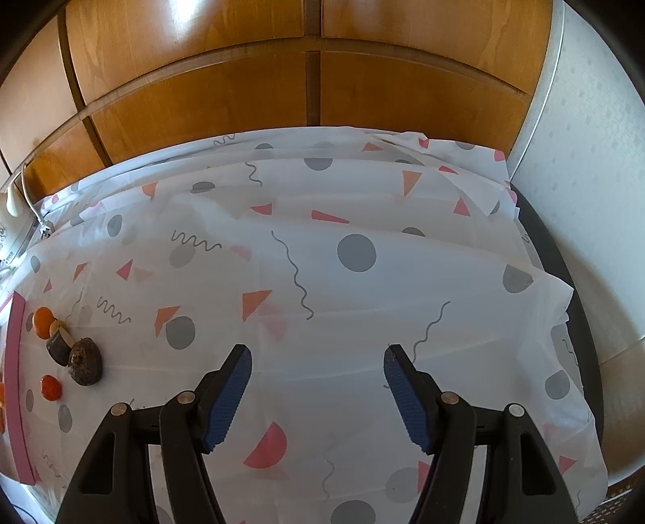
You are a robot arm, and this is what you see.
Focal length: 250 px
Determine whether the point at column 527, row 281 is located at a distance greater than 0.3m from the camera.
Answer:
no
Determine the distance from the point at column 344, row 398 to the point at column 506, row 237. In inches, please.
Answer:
10.5in
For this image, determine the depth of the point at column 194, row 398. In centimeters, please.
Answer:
7.1cm
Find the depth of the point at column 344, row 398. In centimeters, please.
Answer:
16.0cm
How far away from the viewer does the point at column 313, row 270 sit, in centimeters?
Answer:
20.8cm
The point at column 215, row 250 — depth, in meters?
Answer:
0.227m
